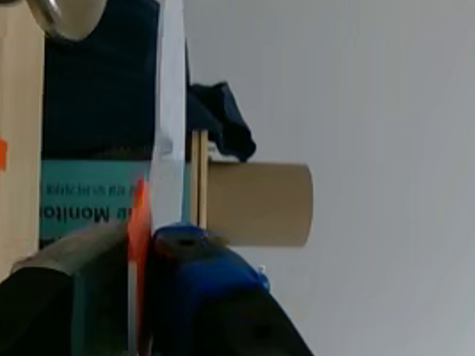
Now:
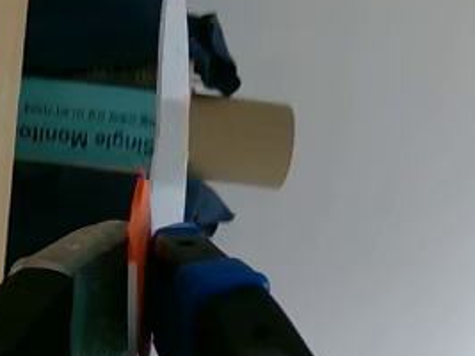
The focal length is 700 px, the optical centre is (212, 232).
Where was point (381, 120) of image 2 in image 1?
[403, 169]
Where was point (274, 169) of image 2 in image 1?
[296, 226]
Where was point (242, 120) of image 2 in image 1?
[260, 182]
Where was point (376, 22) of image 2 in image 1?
[387, 75]
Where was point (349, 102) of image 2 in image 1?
[369, 155]
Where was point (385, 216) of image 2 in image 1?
[417, 264]
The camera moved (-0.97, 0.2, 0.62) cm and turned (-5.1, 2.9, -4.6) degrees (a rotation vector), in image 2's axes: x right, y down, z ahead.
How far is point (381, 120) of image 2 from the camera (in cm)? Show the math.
Match in image 1: (403, 169)
Lens distortion: small
Without the rotation = (403, 169) rotated by (5.1, -2.9, 4.6) degrees = (374, 121)
Disparity in x = 374 - 381 = -7 px, too small to triangulate
Depth by eye: about 115.0 cm
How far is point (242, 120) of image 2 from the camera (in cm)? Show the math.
Match in image 1: (260, 182)
Lens distortion: small
Without the rotation = (260, 182) rotated by (5.1, -2.9, 4.6) degrees = (231, 122)
Disparity in x = 231 - 242 = -11 px
Pixels from centre = 231 - 212 = 19 px
Depth = (focal length * move right - pixels from centre * move ahead) / disparity = (700 * (-0.97) - 19 * 0.62) / (-11) = (-679 - 11.78) / (-11) = -690.78 / (-11) = 62.8 cm
